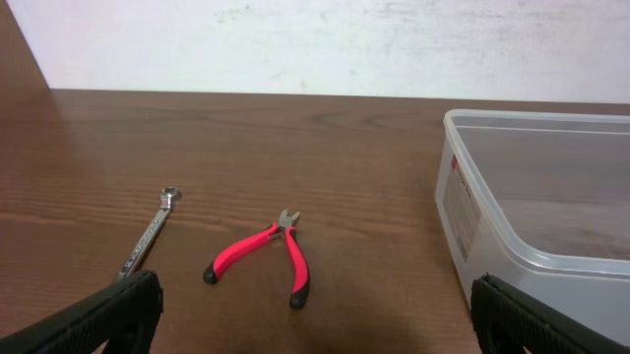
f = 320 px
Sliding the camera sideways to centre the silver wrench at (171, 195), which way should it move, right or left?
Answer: Left
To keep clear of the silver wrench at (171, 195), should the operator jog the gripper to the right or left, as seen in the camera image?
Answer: Right
